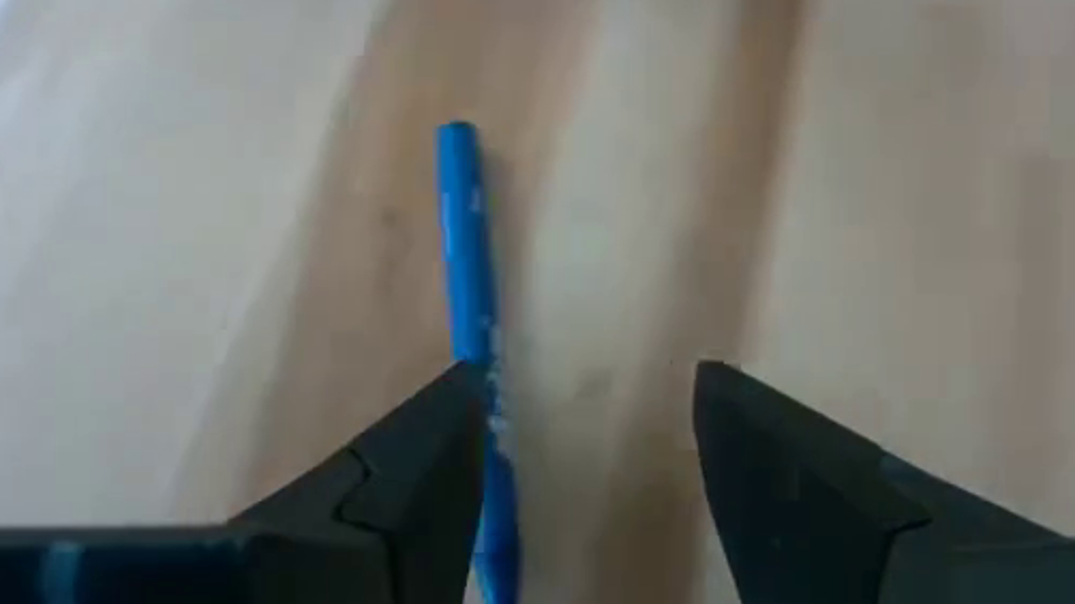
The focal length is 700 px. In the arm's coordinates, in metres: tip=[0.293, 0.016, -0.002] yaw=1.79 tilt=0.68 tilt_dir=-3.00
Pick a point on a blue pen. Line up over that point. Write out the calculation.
Blue pen: pixel (467, 315)
Where the gripper would land: (594, 406)
Gap right in the picture ≈ -0.022 m
Gap up in the picture ≈ 0.015 m
Picture right, in the arm's axes = (cos(yaw), sin(yaw)) = (cos(1.79), sin(1.79)) = (-0.217, 0.976)
Picture up, in the arm's axes = (-sin(yaw), cos(yaw)) = (-0.976, -0.217)
Move = gap right × picture right + gap up × picture up = -0.022 × (-0.217, 0.976) + 0.015 × (-0.976, -0.217) = (-0.010, -0.025) m
Target = tip + move = (0.293, 0.016) + (-0.010, -0.025) = (0.283, -0.009) m
Distance to move = √((-0.010)² + (-0.025)²) = 0.027 m
Lined up before moving (within 0.02 m)? 0.027 ≥ 0.02, so no
